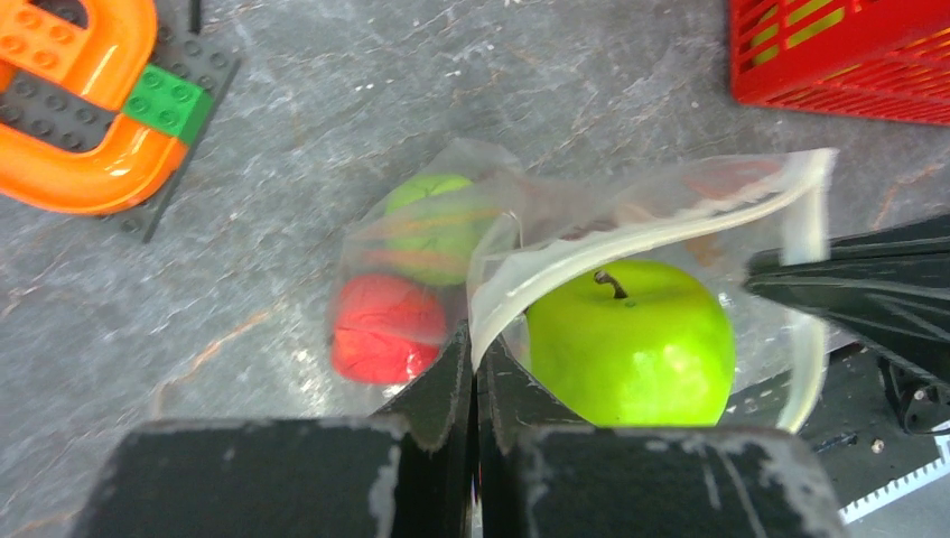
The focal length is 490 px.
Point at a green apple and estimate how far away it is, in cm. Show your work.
Pixel: (627, 327)
Edges: (530, 344), (733, 342)
Span in the image = sqrt((733 - 530)^2 + (344 - 342)^2) = 203 px
Actual span ≈ 7.5 cm
Distance from the camera = focal length * actual span / span in the image = 490 * 7.5 / 203 = 18.1 cm
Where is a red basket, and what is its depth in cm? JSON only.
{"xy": [832, 56], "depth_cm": 28.6}
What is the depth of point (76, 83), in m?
0.260
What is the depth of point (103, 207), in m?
0.259
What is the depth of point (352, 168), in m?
0.317
